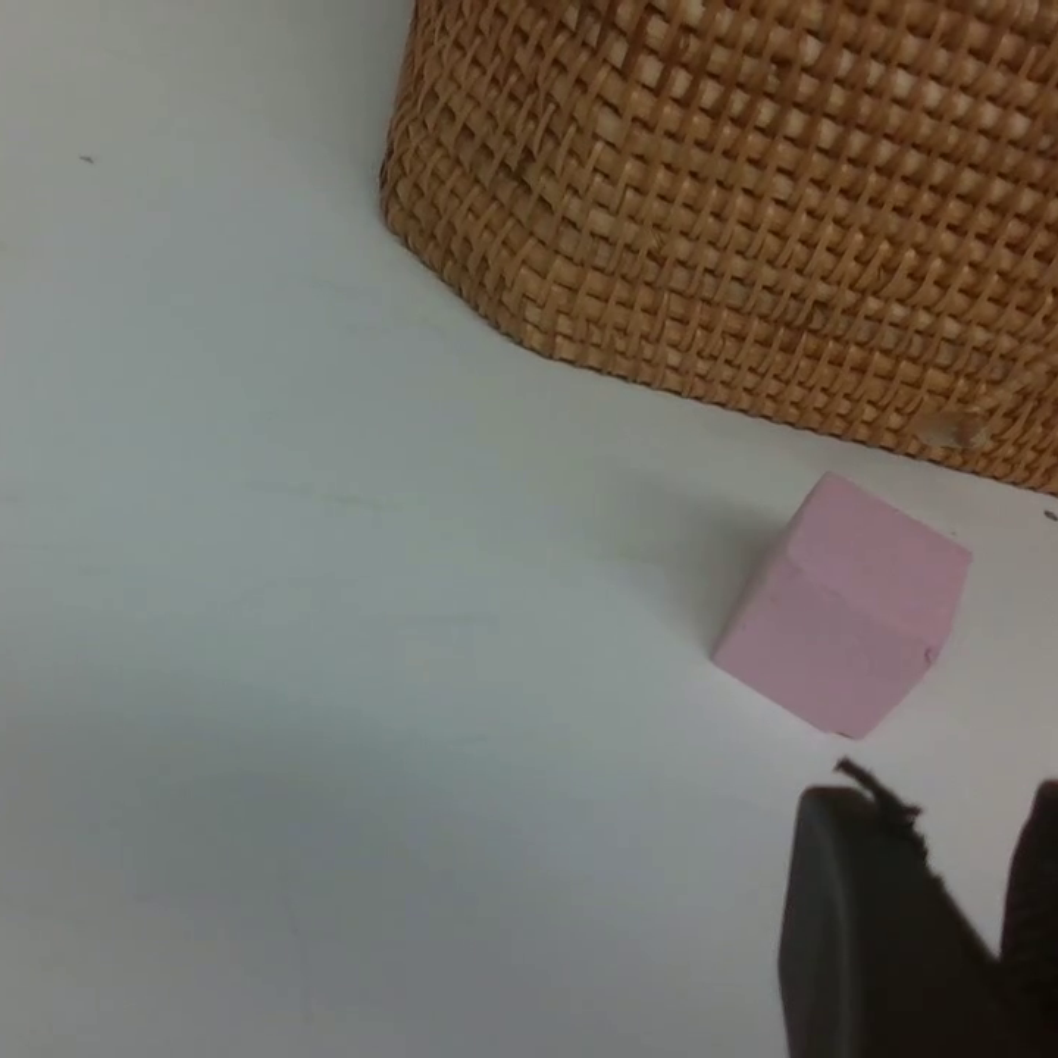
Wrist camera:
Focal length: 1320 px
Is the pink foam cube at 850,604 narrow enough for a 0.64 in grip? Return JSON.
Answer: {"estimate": false}
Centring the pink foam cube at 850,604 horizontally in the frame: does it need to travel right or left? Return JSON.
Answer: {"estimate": "left"}
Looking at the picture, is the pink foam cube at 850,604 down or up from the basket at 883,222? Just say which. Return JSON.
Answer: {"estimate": "down"}
